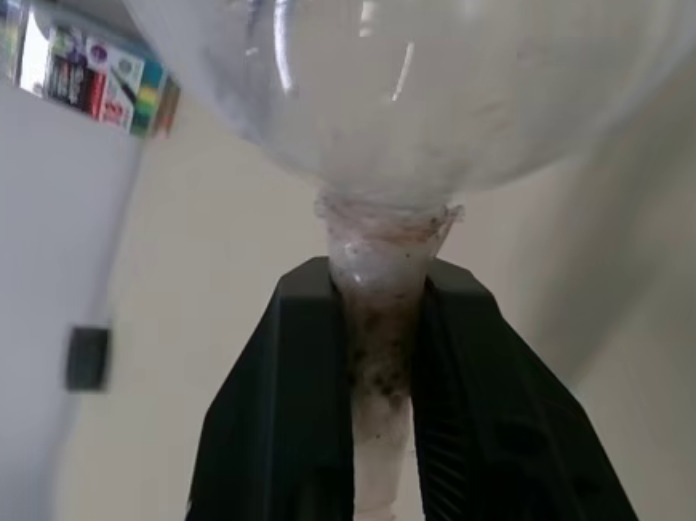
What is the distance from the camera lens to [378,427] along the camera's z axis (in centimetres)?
8.7

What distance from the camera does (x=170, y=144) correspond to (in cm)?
51.3

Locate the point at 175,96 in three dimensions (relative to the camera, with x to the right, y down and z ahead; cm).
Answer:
(-14.2, -13.5, 50.1)

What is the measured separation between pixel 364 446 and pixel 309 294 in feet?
0.08

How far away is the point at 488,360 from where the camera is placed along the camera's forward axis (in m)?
0.07

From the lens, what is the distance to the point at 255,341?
76 mm

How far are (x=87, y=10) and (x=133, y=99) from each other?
0.09 m

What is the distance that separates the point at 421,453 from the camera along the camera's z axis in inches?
3.14

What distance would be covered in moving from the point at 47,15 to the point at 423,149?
0.49 m

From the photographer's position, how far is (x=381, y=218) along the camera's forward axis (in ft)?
0.24

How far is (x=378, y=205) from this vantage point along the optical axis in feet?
0.24

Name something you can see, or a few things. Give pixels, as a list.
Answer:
- wine glass (442, 8)

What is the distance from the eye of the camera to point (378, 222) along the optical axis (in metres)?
0.07

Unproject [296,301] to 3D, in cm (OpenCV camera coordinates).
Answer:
(-0.6, 0.5, 7.9)

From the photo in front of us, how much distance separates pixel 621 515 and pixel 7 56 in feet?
1.82
